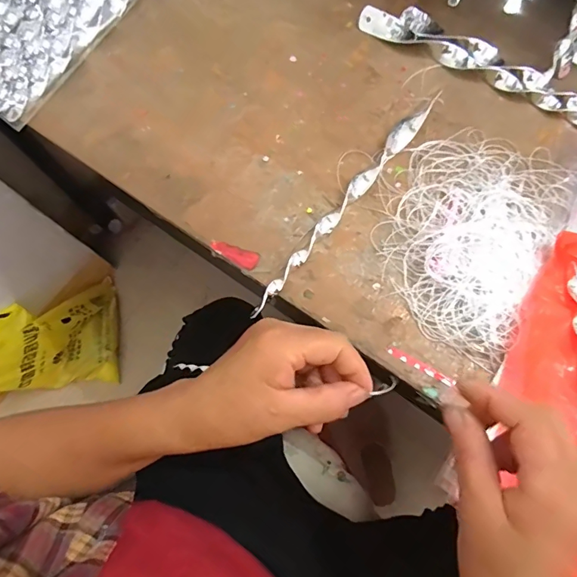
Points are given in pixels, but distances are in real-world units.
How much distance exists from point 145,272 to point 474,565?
42.39 inches

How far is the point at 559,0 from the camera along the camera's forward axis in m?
0.48

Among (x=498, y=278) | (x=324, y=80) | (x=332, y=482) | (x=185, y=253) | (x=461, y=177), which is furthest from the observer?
(x=185, y=253)

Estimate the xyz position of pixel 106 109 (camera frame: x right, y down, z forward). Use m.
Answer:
(-0.196, -0.192, 0.465)

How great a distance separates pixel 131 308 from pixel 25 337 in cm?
28.1

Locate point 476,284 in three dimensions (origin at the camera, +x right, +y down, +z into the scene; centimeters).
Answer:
(16.5, -0.3, 37.9)

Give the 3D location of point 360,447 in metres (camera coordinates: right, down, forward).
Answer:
(0.171, 0.377, 1.021)

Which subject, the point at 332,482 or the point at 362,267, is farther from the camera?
the point at 332,482

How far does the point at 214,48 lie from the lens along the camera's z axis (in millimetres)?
491

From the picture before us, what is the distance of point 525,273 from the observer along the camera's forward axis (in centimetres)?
38.3

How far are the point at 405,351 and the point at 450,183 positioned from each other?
171 mm

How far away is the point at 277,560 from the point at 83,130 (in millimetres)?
521

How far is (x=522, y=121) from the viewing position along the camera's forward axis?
0.45 meters

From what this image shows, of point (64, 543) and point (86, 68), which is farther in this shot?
point (86, 68)

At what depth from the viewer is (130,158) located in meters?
0.44

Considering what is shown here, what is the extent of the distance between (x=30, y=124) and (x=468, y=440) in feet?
1.66

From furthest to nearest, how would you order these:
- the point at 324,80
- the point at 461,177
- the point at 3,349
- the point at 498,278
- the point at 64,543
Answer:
the point at 3,349, the point at 324,80, the point at 461,177, the point at 498,278, the point at 64,543

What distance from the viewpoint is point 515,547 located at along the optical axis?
20.9cm

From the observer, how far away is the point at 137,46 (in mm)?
488

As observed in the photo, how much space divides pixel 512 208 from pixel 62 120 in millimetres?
466

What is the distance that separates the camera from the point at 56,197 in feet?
3.50

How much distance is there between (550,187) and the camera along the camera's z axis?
0.42 m

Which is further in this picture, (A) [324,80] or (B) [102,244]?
(B) [102,244]
